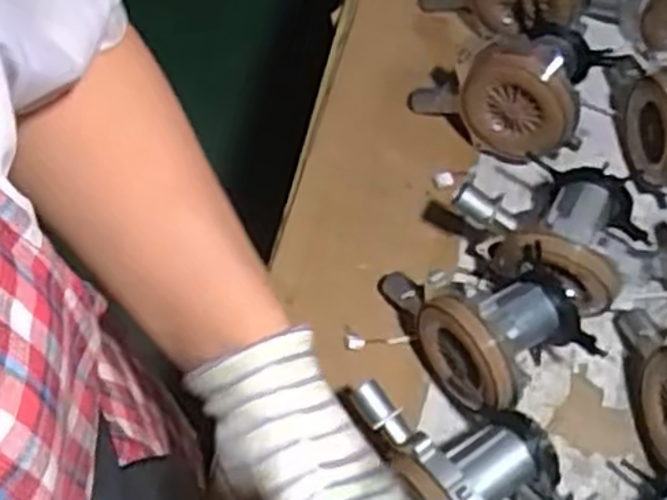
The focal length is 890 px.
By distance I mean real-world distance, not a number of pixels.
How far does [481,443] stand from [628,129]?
34.4 centimetres

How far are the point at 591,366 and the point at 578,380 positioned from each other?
18 mm

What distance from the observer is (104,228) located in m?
0.38

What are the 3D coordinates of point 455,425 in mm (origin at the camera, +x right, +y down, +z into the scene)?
(100, 145, 730)

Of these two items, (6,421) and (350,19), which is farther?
(350,19)

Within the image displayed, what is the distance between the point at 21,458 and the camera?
0.732ft

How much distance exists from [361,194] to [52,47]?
0.53 meters

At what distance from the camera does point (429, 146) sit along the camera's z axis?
2.821ft

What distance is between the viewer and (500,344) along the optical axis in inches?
25.71

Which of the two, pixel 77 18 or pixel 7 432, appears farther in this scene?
pixel 77 18

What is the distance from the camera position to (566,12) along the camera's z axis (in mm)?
847

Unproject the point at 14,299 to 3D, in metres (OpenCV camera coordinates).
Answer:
(-0.083, 0.013, 0.228)

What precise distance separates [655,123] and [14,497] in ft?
2.31

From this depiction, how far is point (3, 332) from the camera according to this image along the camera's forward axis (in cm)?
22.1

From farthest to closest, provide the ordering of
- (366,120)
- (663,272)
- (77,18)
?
(366,120) > (663,272) > (77,18)

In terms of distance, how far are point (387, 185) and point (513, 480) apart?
1.007 ft

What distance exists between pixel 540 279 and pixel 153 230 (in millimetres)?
412

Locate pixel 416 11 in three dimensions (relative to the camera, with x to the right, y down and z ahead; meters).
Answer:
(0.084, -0.244, 0.934)

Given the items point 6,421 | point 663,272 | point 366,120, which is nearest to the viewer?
point 6,421

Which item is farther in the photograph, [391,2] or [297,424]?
[391,2]

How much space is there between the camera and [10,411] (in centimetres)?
21.7

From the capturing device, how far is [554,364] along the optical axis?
0.76 metres

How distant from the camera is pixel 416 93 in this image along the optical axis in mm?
860
